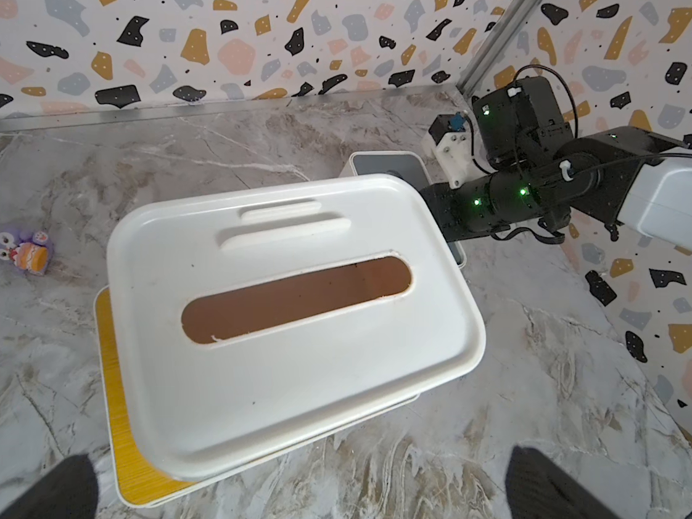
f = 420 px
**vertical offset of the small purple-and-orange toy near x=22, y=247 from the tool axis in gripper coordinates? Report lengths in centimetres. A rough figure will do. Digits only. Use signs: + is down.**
11

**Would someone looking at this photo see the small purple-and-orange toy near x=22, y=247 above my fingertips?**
yes

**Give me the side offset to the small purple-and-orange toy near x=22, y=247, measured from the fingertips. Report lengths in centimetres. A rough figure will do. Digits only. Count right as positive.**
-29

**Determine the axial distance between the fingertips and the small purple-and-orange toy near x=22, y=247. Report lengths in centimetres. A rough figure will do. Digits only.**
32

